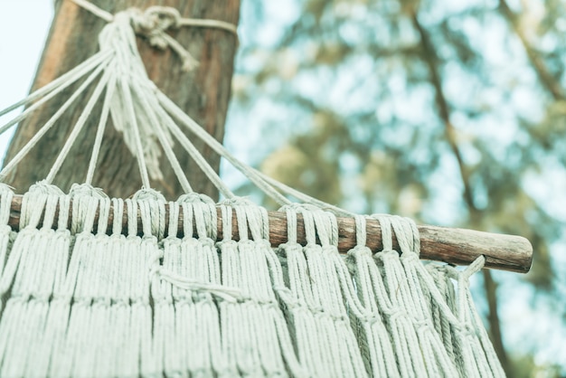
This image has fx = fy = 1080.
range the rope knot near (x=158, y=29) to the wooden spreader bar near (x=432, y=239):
0.6 m
